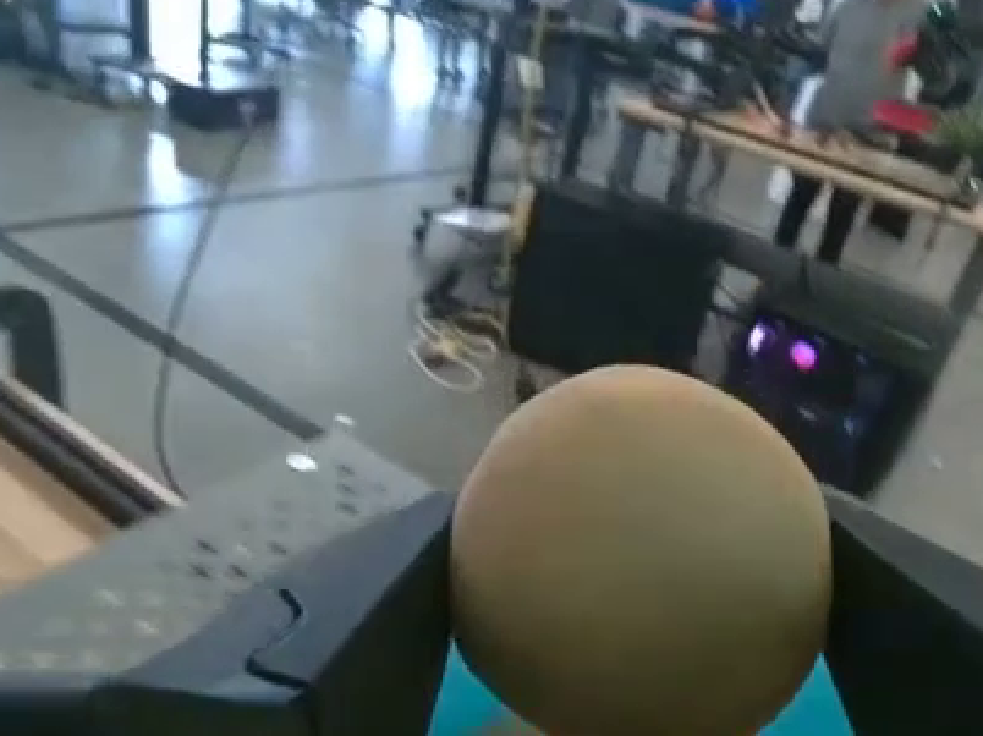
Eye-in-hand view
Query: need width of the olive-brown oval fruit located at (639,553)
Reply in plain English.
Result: That'd be about 4.3 cm.
